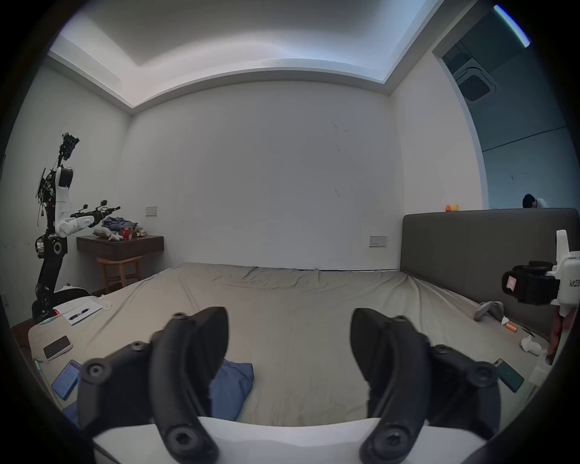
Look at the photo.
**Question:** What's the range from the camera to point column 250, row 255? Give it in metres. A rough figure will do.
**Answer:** 1.38 metres.

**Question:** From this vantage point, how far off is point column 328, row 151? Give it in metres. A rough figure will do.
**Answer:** The camera is 1.33 metres from point column 328, row 151.

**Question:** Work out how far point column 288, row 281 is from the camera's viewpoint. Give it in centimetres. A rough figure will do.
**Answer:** The camera is 107 centimetres from point column 288, row 281.

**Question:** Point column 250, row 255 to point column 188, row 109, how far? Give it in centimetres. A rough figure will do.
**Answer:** roughly 166 centimetres

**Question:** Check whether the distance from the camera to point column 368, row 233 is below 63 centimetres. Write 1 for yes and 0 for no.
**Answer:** 0

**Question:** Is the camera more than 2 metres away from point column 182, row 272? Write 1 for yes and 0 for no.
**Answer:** 0

